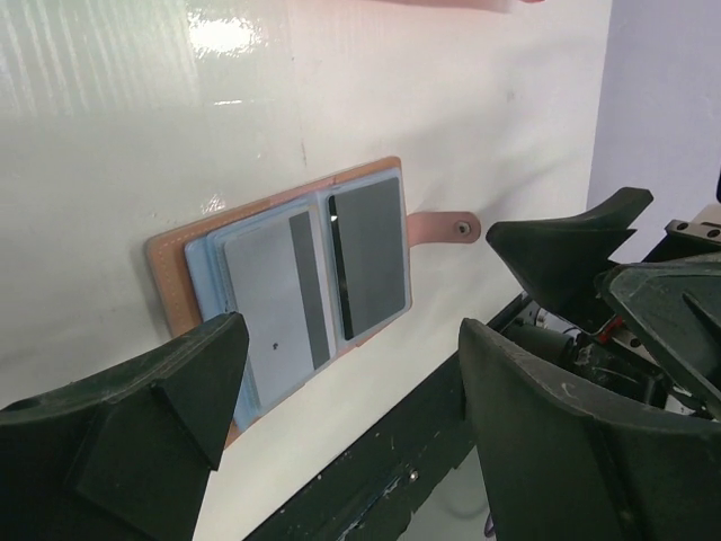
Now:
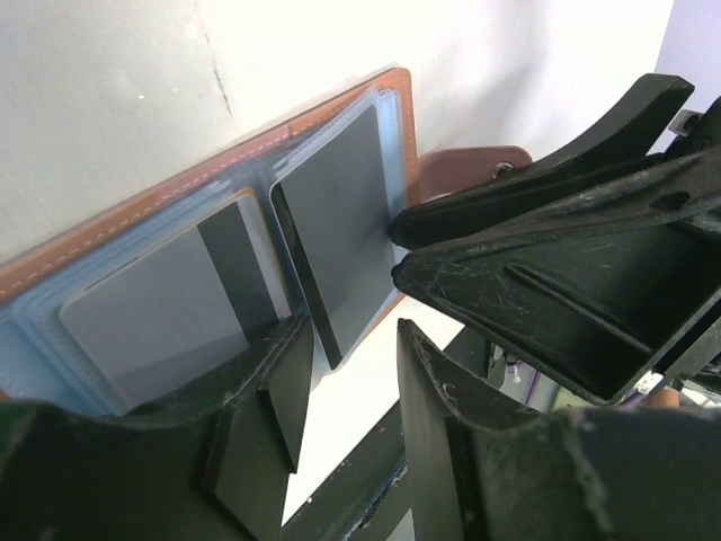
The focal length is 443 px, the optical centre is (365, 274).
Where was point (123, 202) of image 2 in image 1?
[253, 202]
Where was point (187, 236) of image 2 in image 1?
[283, 222]
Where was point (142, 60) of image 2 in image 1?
[274, 134]
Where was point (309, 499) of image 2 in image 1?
[318, 476]
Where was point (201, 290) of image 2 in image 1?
[284, 257]
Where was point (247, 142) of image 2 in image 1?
[313, 183]
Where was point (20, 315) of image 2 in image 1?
[210, 240]
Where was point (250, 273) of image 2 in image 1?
[309, 256]
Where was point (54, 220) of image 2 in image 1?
[225, 203]
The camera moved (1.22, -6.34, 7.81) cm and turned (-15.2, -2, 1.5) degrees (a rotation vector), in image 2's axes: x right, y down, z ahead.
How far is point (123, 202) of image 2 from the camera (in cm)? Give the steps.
In image 1: (253, 202)
Lens distortion: small
With the camera's turn undone = (253, 202) rotated by (15.2, 2, -1.5) degrees = (257, 77)
Parallax in x = 257 - 123 = 134 px
Pixels from centre = 257 - 365 = -108 px
Depth = (focal length * move right - pixels from centre * move ahead) / parallax = (443 * 1.22 - (-108) * 7.81) / 134 = (540.46 - (-843.48)) / 134 = 1383.94 / 134 = 10.3 cm
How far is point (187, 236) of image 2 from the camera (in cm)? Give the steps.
In image 1: (283, 222)
Lens distortion: small
With the camera's turn undone = (283, 222) rotated by (15.2, 2, -1.5) degrees = (291, 99)
Parallax in y = 99 - 236 = -137 px
Pixels from centre = 99 - 274 = -175 px
Depth = (focal length * move down - pixels from centre * move ahead) / parallax = (443 * (-6.34) - (-175) * 7.81) / (-137) = (-2808.62 - (-1366.75)) / (-137) = -1441.87 / (-137) = 10.5 cm
